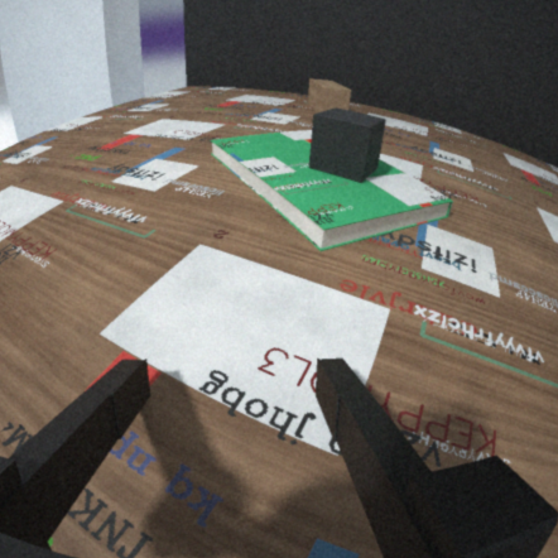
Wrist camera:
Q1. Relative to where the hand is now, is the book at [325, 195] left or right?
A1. right

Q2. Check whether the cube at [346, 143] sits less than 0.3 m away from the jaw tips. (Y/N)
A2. Y

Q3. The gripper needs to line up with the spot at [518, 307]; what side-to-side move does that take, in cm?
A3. right 19.0 cm

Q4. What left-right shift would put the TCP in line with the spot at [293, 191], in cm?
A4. right 4.0 cm

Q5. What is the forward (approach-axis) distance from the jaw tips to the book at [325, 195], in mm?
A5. around 129 mm

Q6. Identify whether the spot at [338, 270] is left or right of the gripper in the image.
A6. right

